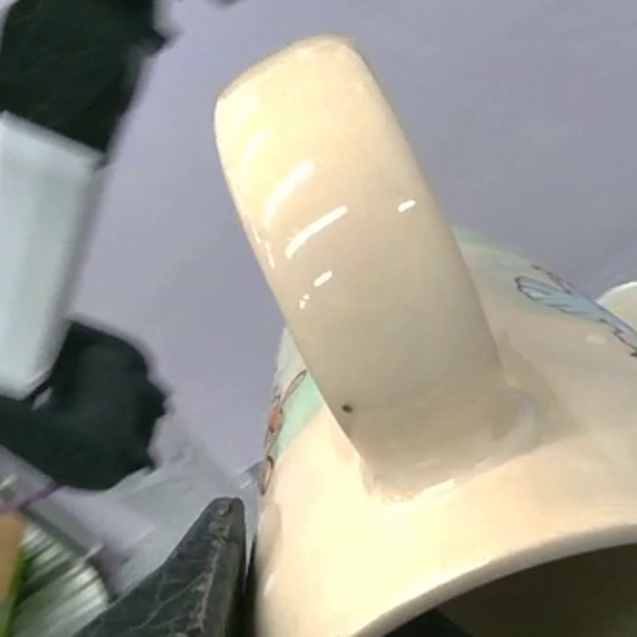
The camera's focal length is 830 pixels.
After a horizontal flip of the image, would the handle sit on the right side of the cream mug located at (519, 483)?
yes

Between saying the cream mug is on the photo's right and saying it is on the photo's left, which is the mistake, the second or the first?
the second

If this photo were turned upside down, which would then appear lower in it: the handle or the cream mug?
the handle

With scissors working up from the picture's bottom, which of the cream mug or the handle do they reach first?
the cream mug

